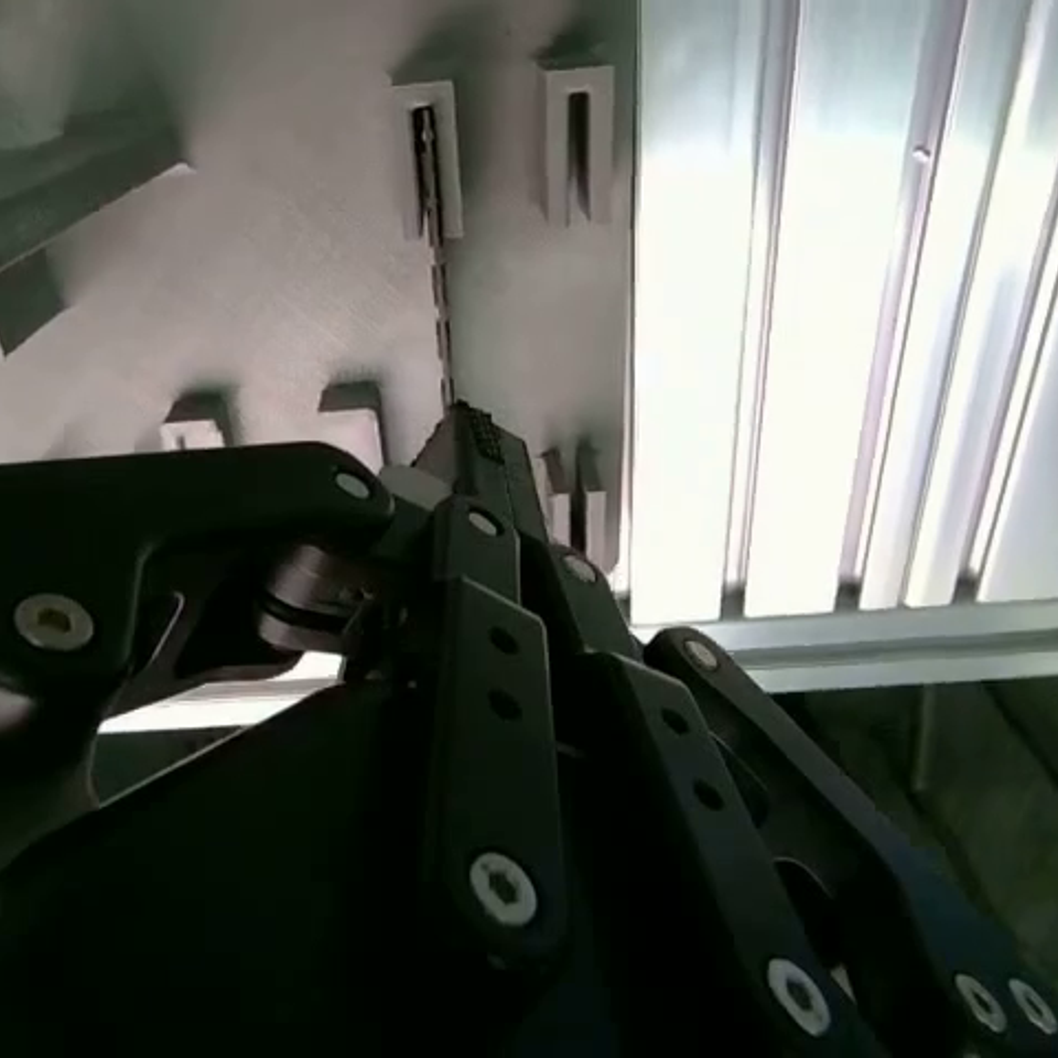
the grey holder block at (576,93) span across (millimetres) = 16
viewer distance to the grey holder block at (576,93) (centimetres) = 20
